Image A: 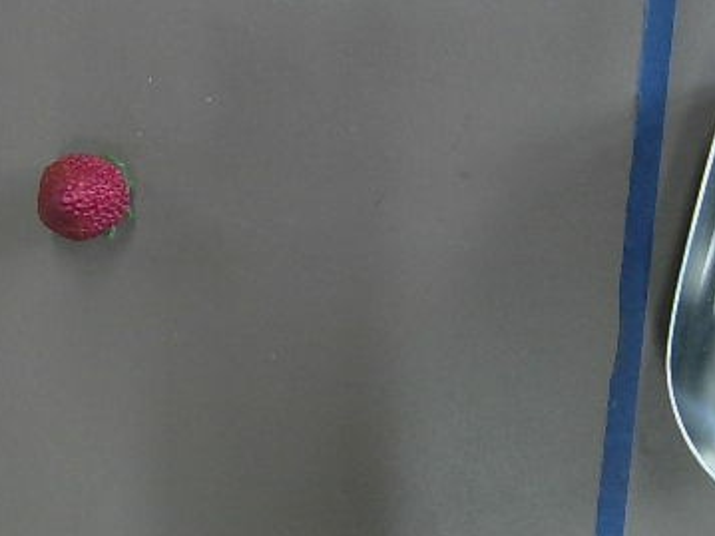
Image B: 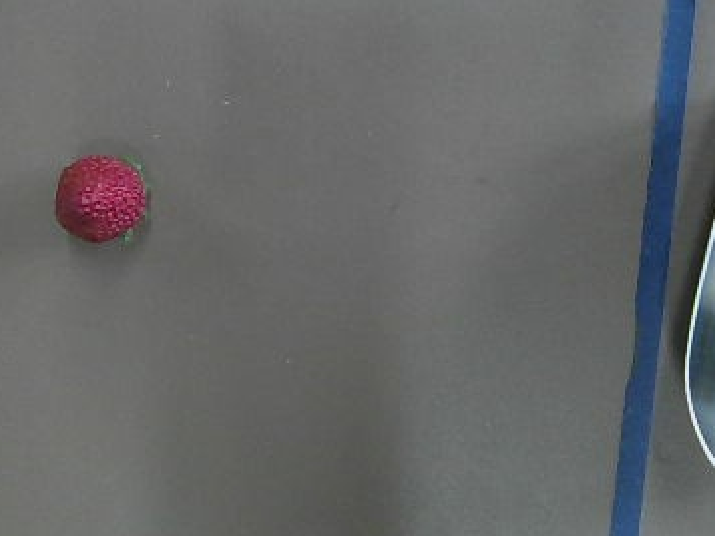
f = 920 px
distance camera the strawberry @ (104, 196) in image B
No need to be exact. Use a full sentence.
Along the camera's viewing axis, the strawberry @ (104, 196) in image B is 32 cm out.
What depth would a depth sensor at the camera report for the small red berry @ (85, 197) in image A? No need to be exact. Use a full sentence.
Seen from the camera, the small red berry @ (85, 197) in image A lies at a depth of 32 cm.
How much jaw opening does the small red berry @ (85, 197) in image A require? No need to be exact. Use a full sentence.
In reality, the small red berry @ (85, 197) in image A is 3 cm wide.
